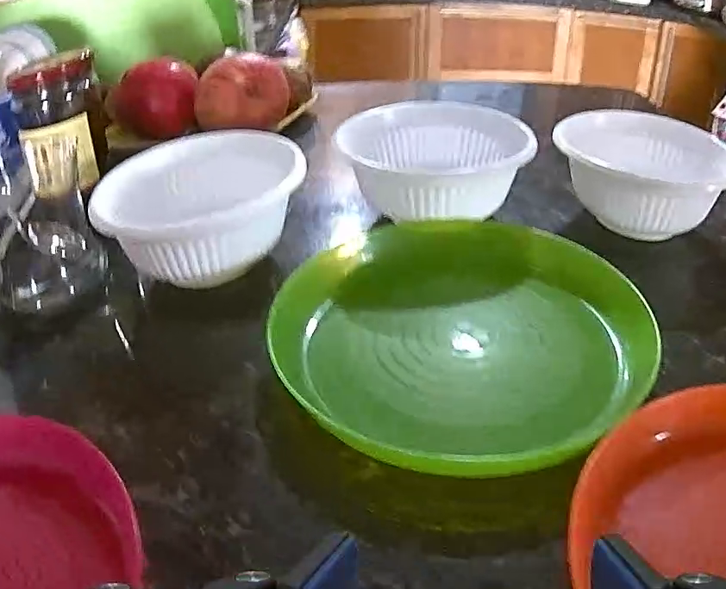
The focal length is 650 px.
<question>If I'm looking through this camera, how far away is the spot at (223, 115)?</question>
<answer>19.5in.</answer>
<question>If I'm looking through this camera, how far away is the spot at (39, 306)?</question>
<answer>13.9in.</answer>
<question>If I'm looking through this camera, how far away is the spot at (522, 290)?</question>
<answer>13.3in.</answer>
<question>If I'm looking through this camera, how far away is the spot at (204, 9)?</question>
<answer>24.7in.</answer>
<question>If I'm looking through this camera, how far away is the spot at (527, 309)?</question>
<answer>12.8in.</answer>
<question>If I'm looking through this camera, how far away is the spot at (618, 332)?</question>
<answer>11.8in.</answer>
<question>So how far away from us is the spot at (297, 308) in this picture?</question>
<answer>12.5in.</answer>
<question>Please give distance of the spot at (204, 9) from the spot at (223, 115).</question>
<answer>8.5in.</answer>
